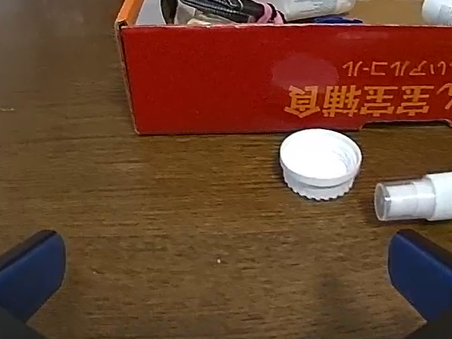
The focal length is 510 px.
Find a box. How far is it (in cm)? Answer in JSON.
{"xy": [387, 68], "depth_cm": 27.1}
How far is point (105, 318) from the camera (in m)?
0.195
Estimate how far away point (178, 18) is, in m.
0.385
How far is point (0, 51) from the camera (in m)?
0.411
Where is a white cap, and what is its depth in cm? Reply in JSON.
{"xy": [319, 159], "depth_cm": 25.5}
